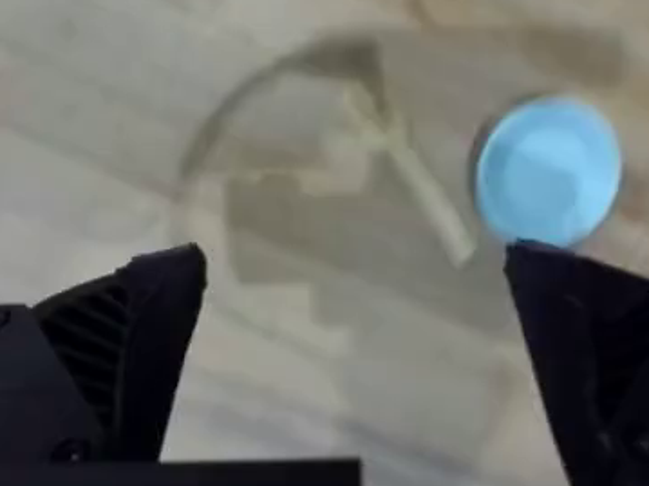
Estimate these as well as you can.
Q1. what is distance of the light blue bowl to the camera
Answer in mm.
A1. 364mm

